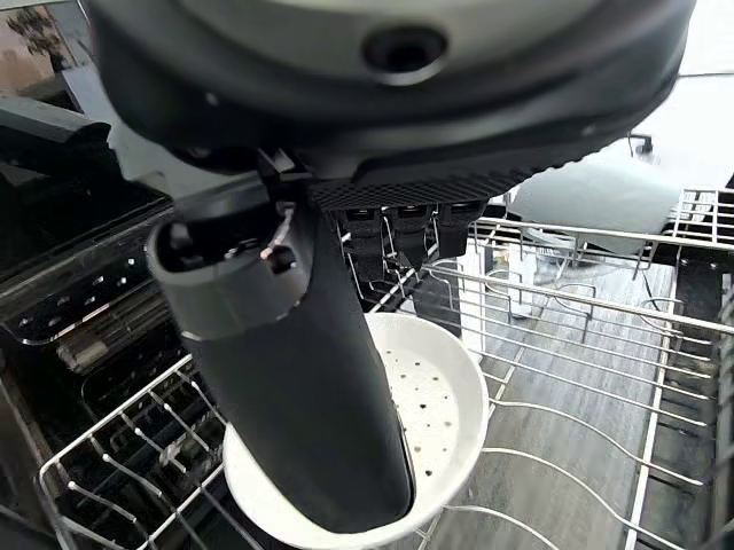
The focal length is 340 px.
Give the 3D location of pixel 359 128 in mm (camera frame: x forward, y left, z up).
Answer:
(48, 1, 22)

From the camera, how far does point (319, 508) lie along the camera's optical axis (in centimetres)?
8.7

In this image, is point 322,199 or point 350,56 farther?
point 322,199

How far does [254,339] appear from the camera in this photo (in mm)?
56

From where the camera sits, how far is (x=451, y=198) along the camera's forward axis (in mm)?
84

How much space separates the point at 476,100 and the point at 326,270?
1.38 inches

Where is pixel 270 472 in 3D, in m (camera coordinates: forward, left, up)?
(0.078, 0.022, -0.042)

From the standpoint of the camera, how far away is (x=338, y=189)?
7.0 cm

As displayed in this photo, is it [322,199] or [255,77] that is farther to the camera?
[322,199]

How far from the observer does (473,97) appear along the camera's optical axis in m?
0.04

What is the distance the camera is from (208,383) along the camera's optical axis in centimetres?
6.4

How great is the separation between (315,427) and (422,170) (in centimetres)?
5.4

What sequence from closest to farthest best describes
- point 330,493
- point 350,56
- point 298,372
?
point 350,56 < point 298,372 < point 330,493

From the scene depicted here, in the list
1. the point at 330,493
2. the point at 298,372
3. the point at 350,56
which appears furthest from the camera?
the point at 330,493

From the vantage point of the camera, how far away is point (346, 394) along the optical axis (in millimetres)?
71

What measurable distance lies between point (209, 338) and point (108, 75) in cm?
3.7

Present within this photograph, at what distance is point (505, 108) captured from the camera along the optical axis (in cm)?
4.6

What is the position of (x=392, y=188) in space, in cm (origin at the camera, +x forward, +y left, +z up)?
(8.0, -0.6, 2.3)

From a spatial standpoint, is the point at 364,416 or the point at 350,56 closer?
the point at 350,56

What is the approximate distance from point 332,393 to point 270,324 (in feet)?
0.07

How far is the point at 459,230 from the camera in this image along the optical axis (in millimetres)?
143

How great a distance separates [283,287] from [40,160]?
0.19 metres

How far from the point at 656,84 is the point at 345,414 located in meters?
0.07
